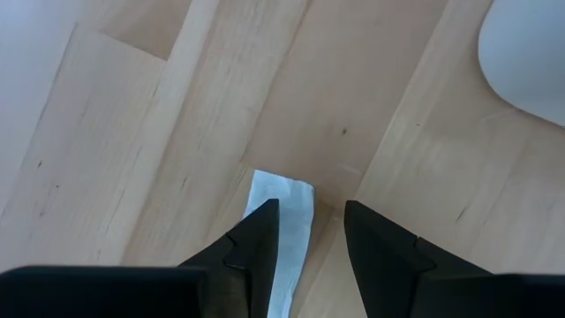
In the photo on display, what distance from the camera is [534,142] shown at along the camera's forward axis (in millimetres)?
102

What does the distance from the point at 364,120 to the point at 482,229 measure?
59 millimetres

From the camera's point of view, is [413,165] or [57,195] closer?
[413,165]

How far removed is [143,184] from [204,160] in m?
0.029

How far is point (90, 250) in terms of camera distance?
0.126 meters

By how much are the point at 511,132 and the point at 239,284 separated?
10.9 centimetres

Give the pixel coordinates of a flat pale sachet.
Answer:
(284, 230)

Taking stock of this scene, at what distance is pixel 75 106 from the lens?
0.414 ft

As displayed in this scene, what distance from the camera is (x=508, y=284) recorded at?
3.7 cm

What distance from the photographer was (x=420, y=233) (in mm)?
108

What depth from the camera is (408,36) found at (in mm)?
107

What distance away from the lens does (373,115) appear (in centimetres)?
11.0

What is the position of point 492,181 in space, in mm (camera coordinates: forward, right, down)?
(104, 76, 7)

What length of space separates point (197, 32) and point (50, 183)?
9.5cm

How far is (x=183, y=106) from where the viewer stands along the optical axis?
119 millimetres

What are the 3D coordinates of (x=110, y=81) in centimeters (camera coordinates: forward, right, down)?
(12.4, -7.6, -3.5)

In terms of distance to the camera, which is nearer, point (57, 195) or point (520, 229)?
point (520, 229)
